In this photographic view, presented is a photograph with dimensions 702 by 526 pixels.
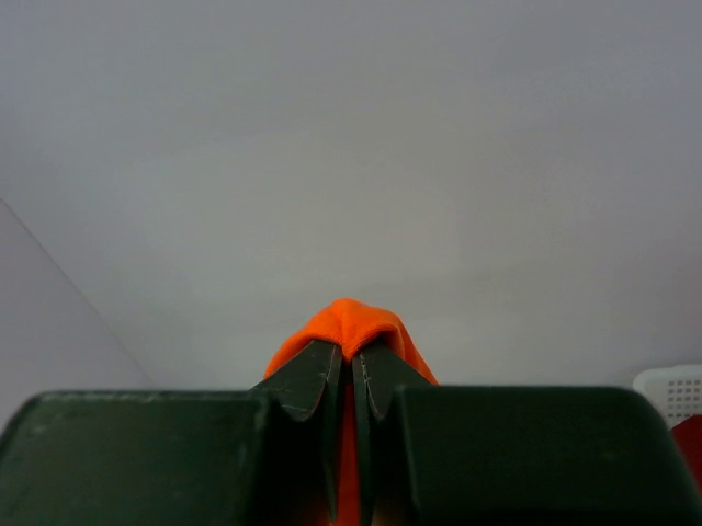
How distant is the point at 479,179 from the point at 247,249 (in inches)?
13.78

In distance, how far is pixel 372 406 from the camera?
0.070 m

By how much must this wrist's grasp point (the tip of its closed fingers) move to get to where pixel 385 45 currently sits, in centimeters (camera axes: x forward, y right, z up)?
(31.1, 4.1, 25.2)

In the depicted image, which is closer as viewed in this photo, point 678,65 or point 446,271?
point 678,65

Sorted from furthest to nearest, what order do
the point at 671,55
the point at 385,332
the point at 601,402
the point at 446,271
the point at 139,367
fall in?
the point at 139,367, the point at 446,271, the point at 671,55, the point at 385,332, the point at 601,402

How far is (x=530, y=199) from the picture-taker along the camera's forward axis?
534 millimetres

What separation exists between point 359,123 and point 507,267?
0.283 meters

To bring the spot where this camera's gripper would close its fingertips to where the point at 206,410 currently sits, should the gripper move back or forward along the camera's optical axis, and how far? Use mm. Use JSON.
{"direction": "back", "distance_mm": 111}

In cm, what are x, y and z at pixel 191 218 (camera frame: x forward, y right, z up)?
(64.3, -23.2, 6.4)

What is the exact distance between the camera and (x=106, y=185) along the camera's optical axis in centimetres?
63.5

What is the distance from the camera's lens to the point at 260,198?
602mm

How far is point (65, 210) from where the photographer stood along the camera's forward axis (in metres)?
0.678

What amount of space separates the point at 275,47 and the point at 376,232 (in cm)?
26.3

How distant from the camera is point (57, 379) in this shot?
0.722 metres

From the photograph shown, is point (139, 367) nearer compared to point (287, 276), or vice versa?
point (287, 276)

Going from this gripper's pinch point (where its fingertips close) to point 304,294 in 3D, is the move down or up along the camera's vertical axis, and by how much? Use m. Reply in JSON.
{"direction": "down", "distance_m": 0.032}

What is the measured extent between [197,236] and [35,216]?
0.926 ft

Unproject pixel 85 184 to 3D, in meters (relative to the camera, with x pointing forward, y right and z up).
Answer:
(0.640, -0.392, 0.115)

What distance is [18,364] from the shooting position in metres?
0.664

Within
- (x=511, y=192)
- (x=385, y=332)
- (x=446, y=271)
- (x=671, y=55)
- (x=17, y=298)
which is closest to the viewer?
(x=385, y=332)

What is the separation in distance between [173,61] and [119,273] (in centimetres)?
39.4

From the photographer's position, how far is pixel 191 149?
57.5cm

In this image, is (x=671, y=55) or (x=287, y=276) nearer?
(x=671, y=55)

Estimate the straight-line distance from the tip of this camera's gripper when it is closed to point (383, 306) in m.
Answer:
0.534

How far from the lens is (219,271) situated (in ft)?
2.281

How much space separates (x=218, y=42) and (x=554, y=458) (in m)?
0.551

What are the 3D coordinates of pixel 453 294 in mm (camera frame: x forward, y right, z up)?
(641, 158, -49)
